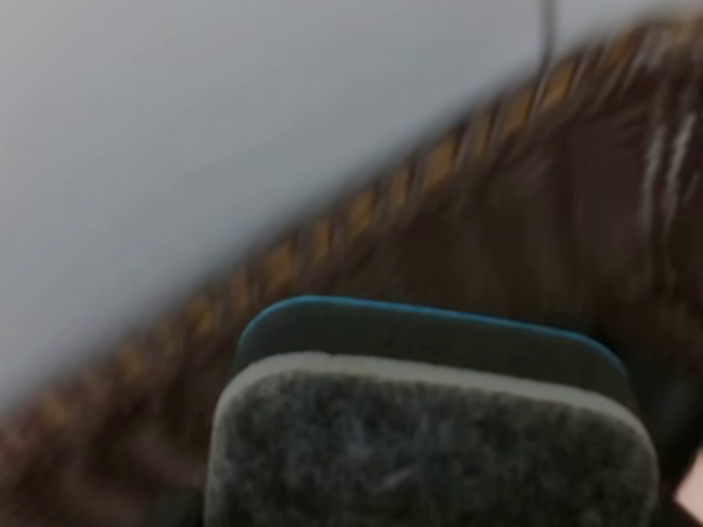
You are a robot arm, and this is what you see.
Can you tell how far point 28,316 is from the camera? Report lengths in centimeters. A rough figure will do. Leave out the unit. 29
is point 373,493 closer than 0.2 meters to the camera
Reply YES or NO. YES.
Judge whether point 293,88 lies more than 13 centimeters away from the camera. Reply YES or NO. YES.
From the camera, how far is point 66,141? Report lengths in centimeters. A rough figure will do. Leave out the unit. 26
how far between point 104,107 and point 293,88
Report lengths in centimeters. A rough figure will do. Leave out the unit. 6
